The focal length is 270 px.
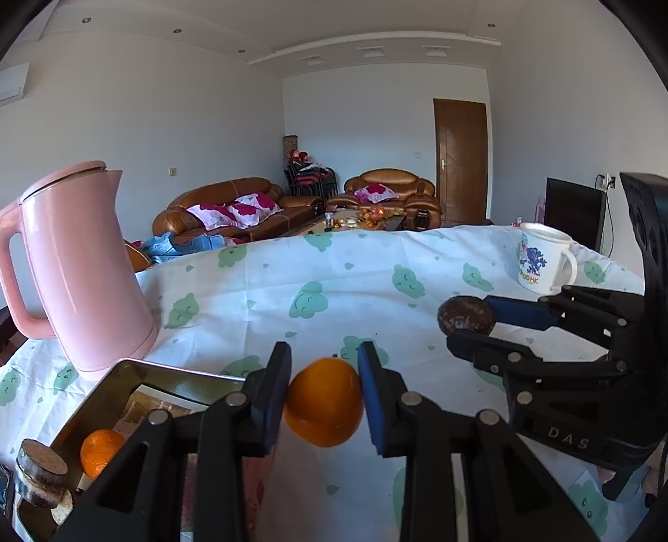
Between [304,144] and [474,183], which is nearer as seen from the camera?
[474,183]

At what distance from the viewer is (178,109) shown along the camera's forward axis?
2.14m

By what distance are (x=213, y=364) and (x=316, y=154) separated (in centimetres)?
455.9

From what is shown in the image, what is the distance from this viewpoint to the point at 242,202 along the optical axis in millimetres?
2713

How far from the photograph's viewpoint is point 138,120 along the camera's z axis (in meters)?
1.72

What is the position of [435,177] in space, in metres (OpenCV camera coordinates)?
(1.655, -1.535, 3.863)

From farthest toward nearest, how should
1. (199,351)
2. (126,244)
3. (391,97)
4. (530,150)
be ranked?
(391,97) → (530,150) → (126,244) → (199,351)

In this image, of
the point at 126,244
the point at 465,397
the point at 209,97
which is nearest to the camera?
the point at 465,397

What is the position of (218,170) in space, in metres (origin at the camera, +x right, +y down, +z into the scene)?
(-1.447, -1.290, 2.936)

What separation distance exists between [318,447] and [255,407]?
113mm

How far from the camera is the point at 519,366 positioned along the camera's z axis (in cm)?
9.4

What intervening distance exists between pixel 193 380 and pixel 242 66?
436.5cm

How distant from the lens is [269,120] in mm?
3786

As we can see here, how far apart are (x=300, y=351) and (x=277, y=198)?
355.0 centimetres

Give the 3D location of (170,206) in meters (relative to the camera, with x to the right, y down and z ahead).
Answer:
(-1.650, -0.674, 2.243)

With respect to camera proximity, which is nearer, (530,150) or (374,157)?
(530,150)

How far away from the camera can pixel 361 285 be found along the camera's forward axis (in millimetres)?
359

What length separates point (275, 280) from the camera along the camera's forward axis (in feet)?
1.15

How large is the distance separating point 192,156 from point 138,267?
85.85 inches

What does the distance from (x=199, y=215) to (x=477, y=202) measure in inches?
157.85

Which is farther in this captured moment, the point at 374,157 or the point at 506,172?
the point at 374,157

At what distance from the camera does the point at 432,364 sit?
8.72 inches

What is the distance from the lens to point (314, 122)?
13.278 feet
